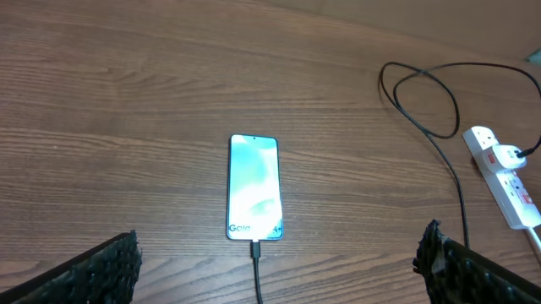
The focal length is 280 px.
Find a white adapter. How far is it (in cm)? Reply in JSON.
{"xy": [499, 161], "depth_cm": 49.7}
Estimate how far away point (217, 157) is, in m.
0.41
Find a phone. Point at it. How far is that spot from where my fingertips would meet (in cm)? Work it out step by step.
Where the fingertips would meet: pixel (268, 249), depth: about 9.5 cm
Phone: pixel (254, 198), depth: about 38.5 cm
Forward = object depth - fingertip depth = 38.5 - 9.5 = 29.0 cm
Right of the fingertips: about -2.2 cm
Down from the fingertips: about 3.0 cm
Total distance = sqrt(forward^2 + right^2 + down^2) = sqrt(29.0^2 + (-2.2)^2 + 3.0^2) = 29.2 cm
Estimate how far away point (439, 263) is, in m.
0.09
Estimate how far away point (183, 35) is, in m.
0.50
